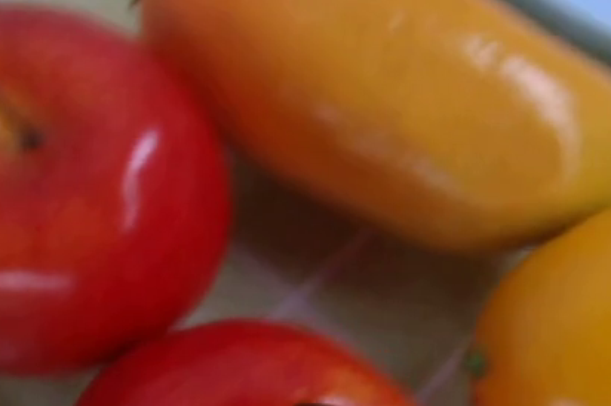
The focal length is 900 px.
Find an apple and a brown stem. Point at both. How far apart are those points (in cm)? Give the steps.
Apple: at (30, 187), depth ≈ 16.1 cm
Brown stem: at (30, 138), depth ≈ 16.4 cm
Offset across the image ≈ 0.9 cm
Depth offset = 16.4 − 16.1 = 0.3 cm
Distance = √(offset across the image² + depth offset²) = √(0.9² + 0.3²) = 0.9 cm
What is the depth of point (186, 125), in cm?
17.6
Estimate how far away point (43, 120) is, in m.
0.165
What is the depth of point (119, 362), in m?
0.165
